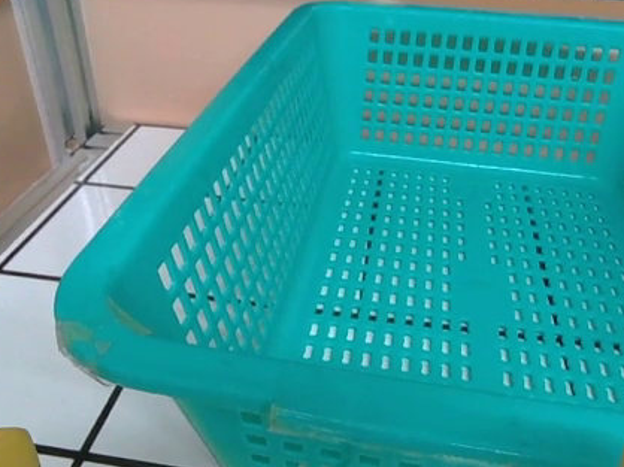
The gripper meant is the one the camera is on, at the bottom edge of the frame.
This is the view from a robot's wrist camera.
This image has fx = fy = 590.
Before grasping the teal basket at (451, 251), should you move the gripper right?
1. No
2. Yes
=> 2. Yes
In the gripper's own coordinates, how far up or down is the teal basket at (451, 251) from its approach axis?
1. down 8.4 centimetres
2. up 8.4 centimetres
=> 1. down 8.4 centimetres
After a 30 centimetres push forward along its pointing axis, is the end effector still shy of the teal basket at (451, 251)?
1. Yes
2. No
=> 2. No
